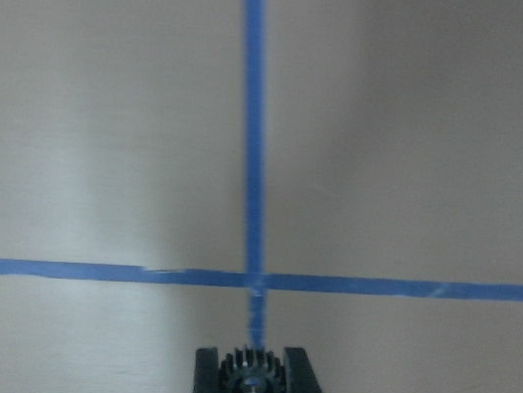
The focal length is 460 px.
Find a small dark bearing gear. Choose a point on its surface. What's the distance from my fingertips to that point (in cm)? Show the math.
Where the fingertips would meet: at (250, 376), depth: about 16.0 cm
Small dark bearing gear: at (253, 373), depth: about 13.9 cm
Ahead = object depth - fingertip depth = 13.9 - 16.0 = -2.1 cm
Right of the fingertips: about -0.1 cm
Down from the fingertips: about -0.8 cm
Distance = sqrt(ahead^2 + right^2 + down^2) = sqrt((-2.1)^2 + (-0.1)^2 + (-0.8)^2) = 2.2 cm
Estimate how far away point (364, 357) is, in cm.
27.5
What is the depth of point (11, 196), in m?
0.258
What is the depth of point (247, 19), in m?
0.233
